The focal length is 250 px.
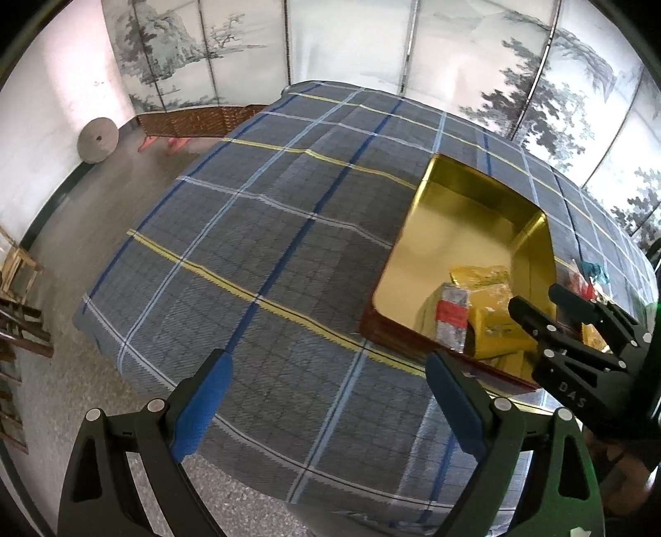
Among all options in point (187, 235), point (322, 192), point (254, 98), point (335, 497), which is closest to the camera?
point (335, 497)

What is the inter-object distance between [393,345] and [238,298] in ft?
0.462

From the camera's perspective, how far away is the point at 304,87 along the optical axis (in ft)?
1.559

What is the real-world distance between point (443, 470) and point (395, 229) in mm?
239

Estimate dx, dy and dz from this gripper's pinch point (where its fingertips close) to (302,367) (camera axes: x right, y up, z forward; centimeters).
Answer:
(-2.1, -3.4, 6.2)

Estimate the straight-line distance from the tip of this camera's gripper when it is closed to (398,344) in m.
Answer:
0.078

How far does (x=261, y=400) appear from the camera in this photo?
17.7 cm

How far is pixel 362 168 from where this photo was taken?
0.314 meters

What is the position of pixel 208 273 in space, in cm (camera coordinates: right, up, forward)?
(-12.0, 0.7, 23.1)

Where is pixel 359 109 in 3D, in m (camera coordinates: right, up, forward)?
(0.058, 0.336, 0.415)

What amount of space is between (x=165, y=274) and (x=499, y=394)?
1.151 feet

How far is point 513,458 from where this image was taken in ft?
0.136

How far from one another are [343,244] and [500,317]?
17.1 cm

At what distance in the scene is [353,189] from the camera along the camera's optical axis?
0.292 metres

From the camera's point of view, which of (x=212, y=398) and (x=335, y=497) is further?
(x=335, y=497)

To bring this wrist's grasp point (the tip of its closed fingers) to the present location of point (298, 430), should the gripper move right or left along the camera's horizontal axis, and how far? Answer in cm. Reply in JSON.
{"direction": "left", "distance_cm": 2.3}

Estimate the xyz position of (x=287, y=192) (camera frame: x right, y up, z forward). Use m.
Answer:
(-0.050, 0.105, 0.287)

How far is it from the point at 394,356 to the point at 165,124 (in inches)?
79.16

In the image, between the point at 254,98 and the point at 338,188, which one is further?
the point at 254,98

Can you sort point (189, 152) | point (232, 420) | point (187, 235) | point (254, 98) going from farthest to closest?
point (189, 152), point (254, 98), point (187, 235), point (232, 420)

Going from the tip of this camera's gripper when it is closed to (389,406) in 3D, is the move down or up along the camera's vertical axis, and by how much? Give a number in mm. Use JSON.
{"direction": "down", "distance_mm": 65}

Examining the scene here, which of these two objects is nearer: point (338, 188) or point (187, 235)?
point (187, 235)

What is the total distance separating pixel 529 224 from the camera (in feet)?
0.854

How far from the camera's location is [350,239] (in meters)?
0.254

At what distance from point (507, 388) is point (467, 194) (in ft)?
0.805

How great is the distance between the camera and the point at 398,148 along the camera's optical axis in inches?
13.59

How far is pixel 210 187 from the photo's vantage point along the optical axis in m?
0.293
